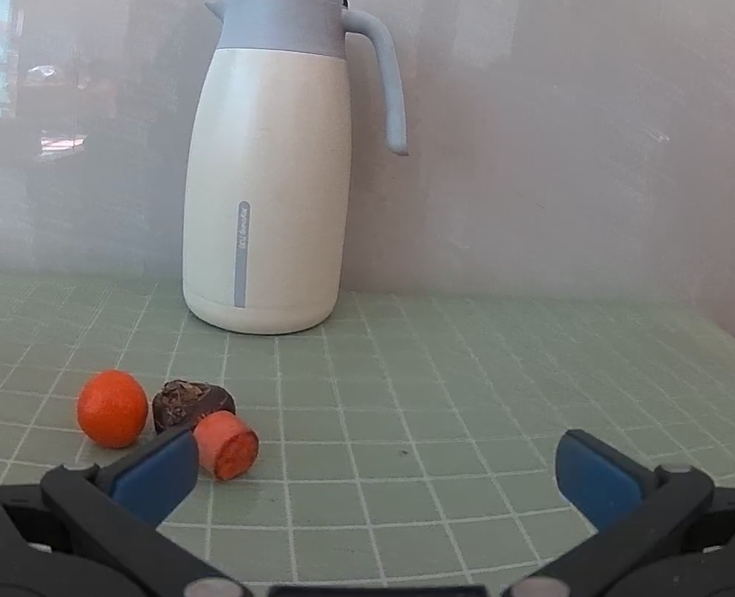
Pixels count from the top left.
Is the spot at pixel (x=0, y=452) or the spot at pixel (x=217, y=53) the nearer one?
the spot at pixel (x=0, y=452)
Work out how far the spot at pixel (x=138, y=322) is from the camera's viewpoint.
~0.411 m
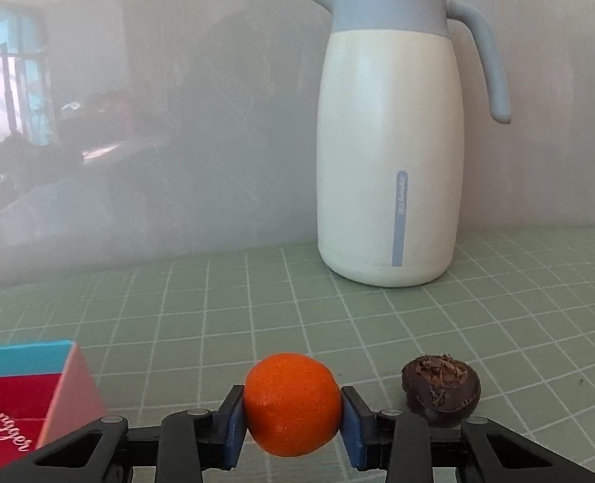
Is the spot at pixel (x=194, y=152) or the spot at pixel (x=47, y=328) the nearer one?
the spot at pixel (x=47, y=328)
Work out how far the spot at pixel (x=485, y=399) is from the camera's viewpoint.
~0.201 m
